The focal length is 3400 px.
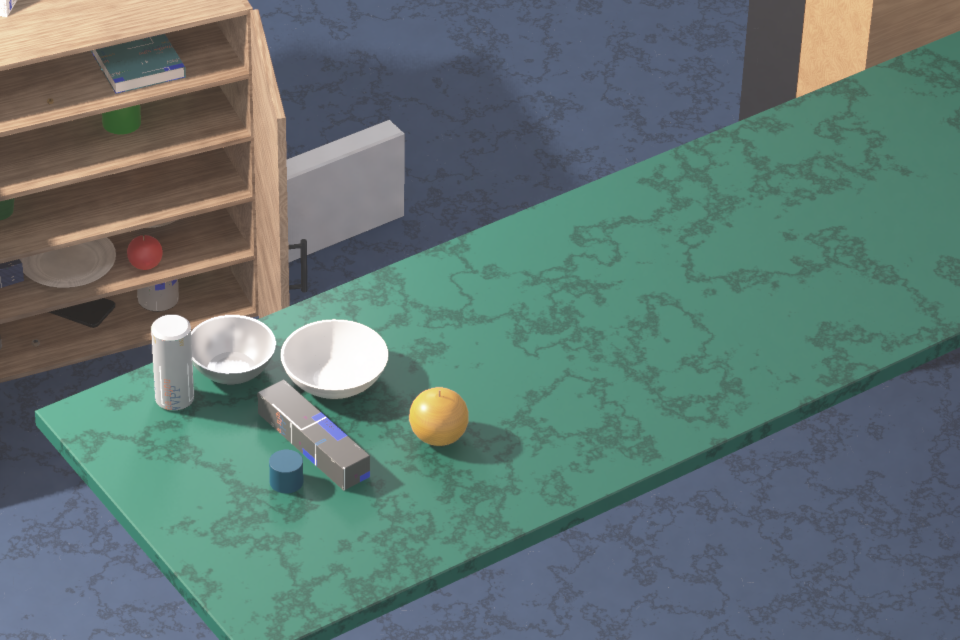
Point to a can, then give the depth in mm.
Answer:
(172, 362), 4585 mm

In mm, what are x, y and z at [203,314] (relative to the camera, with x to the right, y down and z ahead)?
(-498, -10, 6123)

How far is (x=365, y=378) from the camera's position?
469.5 centimetres

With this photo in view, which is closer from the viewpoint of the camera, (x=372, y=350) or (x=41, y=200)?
(x=372, y=350)

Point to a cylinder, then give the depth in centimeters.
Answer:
[286,471], 450.3 centimeters

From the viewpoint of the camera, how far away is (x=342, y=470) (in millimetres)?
4511

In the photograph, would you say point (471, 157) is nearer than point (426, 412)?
No

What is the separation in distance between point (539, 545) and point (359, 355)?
3.500ft

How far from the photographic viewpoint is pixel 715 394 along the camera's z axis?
4.697 meters

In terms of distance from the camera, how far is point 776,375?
4730 mm

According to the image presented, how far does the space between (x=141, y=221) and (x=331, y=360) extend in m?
1.253

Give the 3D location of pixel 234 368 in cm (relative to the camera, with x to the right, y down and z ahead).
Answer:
(-34.0, 6.7, 471.1)

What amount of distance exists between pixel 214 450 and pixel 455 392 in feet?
1.097

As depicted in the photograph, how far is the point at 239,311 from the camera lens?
613.1 centimetres

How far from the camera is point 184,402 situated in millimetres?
4639

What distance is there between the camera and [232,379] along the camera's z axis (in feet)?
15.256

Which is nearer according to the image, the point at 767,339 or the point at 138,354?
the point at 767,339

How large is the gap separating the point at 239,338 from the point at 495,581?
3.443 ft

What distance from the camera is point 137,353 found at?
6052 mm
